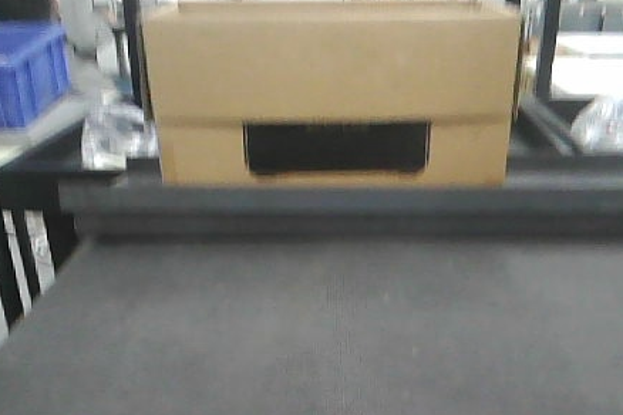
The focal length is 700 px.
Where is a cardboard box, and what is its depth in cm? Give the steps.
Location: (310, 94)
Opposite edges: (151, 93), (514, 93)
Size in the image = 514 - 151 = 363 px
Real size ≈ 45.4 cm
Depth = focal length · real size / size in the image = 700 · 45.4 / 363 = 87.5 cm
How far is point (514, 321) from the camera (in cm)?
75.4
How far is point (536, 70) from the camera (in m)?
1.831
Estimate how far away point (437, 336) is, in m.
0.730
